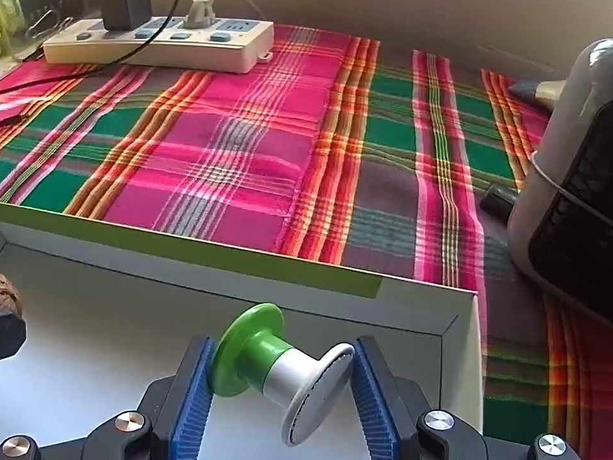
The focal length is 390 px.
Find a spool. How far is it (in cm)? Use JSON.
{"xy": [251, 356], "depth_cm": 10.7}
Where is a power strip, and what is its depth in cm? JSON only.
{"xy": [230, 46], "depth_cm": 29.3}
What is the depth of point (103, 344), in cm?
15.4
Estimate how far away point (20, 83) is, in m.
0.329
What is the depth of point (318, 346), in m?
0.155
